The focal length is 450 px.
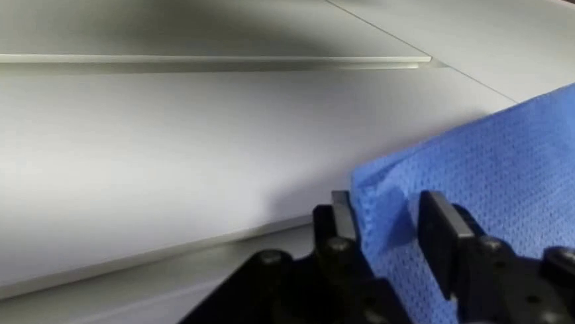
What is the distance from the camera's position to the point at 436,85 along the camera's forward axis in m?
0.41

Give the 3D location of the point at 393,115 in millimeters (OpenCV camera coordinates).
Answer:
(77, -34, 328)

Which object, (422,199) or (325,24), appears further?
(325,24)

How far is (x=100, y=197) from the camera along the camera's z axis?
18.9 centimetres

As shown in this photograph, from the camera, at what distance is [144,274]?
0.17m

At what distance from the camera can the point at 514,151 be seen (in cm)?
21.4

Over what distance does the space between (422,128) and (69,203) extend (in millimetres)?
232

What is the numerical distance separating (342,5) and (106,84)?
42.0 centimetres

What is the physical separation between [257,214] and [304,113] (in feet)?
0.39

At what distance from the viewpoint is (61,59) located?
0.972 ft

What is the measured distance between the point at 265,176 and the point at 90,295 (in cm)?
9.8

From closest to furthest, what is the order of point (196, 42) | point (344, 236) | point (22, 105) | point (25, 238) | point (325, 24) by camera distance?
point (344, 236)
point (25, 238)
point (22, 105)
point (196, 42)
point (325, 24)

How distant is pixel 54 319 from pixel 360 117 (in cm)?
22.3

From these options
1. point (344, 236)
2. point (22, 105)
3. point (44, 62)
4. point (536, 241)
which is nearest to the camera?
point (344, 236)

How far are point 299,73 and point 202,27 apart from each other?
4.34 inches

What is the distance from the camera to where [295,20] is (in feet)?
1.66

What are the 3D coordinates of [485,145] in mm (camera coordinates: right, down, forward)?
(91, -8, 206)

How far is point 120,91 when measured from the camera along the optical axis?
10.85 inches

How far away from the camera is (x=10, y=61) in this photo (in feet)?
0.92

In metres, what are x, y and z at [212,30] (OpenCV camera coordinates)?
(-0.067, -0.118, 0.410)

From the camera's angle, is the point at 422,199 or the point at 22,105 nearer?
the point at 422,199

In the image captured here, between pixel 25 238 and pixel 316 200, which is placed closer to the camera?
pixel 25 238

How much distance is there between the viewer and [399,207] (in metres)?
0.18
